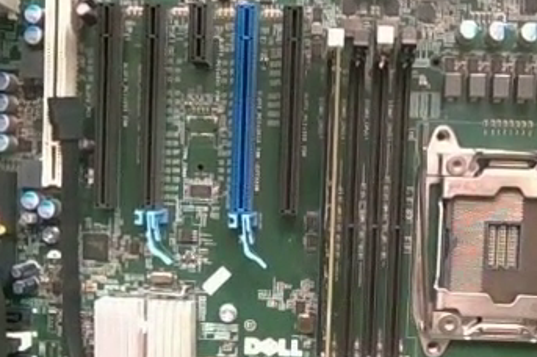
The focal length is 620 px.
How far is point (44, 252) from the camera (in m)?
0.284
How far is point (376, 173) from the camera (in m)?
0.273
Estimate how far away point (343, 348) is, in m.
0.276
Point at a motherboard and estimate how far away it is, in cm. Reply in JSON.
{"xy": [194, 144], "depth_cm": 27.8}
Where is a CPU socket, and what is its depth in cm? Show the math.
Pixel: (501, 245)
Opposite edges: (499, 341), (506, 150)
Size in the image = sqrt((506 - 499)**2 + (341 - 150)**2) = 191 px
Physical size ~ 8.4 cm
Depth = focal length * physical size / size in the image = 620 * 8.4 / 191 = 27.3 cm
